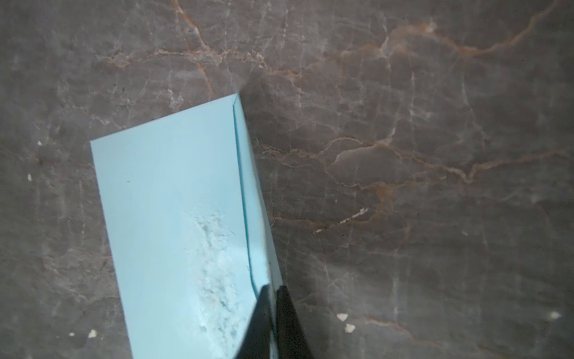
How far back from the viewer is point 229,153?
0.128 meters

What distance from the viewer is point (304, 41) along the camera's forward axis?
12.5cm

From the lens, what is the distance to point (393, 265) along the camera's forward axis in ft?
0.386

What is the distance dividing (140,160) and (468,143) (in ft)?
0.664

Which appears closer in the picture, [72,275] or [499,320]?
[499,320]

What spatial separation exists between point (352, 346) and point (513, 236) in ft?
0.351

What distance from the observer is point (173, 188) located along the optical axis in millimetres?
132

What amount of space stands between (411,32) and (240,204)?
140 mm

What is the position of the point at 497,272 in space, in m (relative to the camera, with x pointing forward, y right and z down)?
(0.111, 0.124, 0.048)

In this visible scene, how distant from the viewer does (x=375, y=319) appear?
0.118 m

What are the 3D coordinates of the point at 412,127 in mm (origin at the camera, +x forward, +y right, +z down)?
(117, 81, -28)

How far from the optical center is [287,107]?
0.413 feet

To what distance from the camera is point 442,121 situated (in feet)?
0.379

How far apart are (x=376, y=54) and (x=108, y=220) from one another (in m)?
0.201

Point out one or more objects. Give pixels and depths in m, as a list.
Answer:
- envelope (174, 202): 0.132 m

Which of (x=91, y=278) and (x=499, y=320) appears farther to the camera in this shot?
(x=91, y=278)

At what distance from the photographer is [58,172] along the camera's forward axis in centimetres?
14.5
